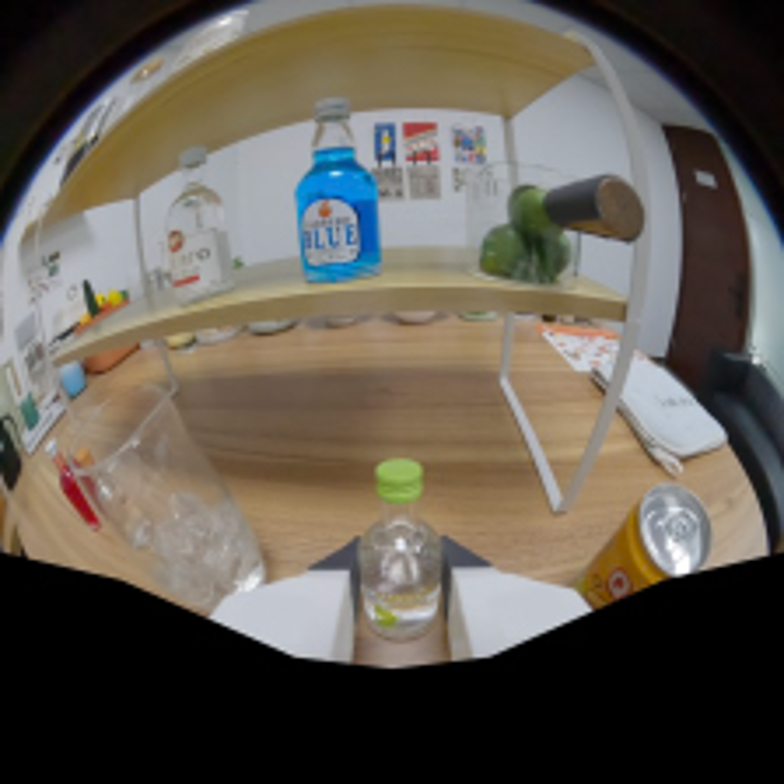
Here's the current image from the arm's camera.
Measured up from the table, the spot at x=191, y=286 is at 17.0 centimetres.
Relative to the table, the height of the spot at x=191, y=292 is 16.6 centimetres.
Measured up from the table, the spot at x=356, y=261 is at 16.8 centimetres.
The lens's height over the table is 18.4 centimetres.
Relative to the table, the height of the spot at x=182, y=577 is 6.8 centimetres.
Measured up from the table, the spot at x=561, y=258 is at 17.3 centimetres.
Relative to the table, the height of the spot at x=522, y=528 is 0.0 centimetres.
